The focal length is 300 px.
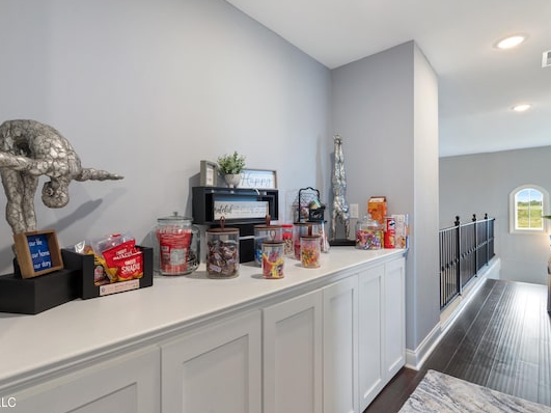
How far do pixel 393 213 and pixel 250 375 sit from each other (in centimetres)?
174

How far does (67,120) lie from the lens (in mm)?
1111

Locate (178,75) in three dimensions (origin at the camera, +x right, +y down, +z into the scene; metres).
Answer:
(-0.50, -0.68, 1.49)

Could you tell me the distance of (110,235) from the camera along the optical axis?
1.21 metres

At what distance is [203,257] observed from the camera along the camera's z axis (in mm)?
1619

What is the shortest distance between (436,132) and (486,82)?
0.90 meters

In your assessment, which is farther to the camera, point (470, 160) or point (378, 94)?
point (470, 160)

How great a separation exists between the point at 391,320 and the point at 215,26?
213 cm

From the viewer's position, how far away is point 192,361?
0.85m

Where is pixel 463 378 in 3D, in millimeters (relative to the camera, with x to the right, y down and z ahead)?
(1292, 1187, 2163)

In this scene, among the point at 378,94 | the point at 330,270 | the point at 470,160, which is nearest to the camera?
the point at 330,270

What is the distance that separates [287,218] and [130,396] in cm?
159

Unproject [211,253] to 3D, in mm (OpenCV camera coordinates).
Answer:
(-278, 200, 1255)

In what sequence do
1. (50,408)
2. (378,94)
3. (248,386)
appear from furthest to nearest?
(378,94)
(248,386)
(50,408)

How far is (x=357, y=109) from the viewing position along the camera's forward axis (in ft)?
8.38

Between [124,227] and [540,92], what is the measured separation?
14.2 feet

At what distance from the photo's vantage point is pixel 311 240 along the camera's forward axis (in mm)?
1542

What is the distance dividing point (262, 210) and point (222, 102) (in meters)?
0.69

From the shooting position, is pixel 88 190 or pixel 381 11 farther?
pixel 381 11

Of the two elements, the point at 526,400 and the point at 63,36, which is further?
the point at 526,400

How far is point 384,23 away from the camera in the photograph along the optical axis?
204 centimetres

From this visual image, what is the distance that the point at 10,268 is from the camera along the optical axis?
0.98m

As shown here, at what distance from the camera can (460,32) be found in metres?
2.17
